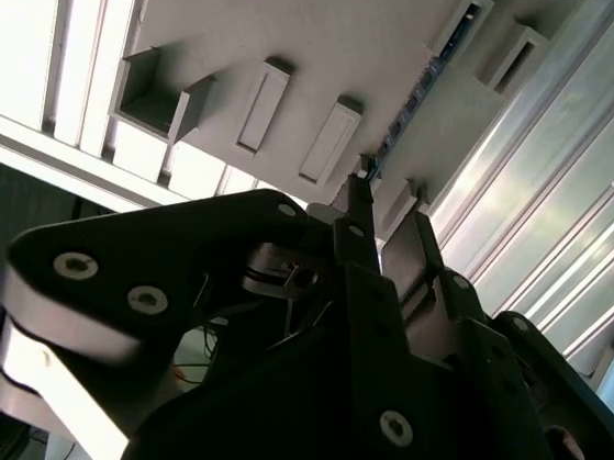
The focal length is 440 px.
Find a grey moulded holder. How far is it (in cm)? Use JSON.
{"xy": [167, 116], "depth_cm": 25.6}
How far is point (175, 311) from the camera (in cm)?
7.1
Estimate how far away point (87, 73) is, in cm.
27.0
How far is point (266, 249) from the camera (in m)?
0.102
